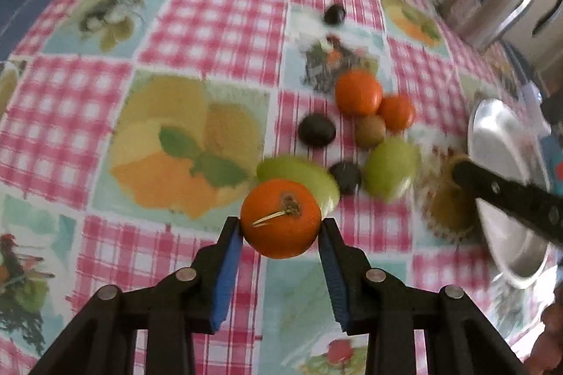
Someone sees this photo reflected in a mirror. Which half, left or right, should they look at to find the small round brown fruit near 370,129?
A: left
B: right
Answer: A
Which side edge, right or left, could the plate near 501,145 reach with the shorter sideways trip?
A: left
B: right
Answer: B
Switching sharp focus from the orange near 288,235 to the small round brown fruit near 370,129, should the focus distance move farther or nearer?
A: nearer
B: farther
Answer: B
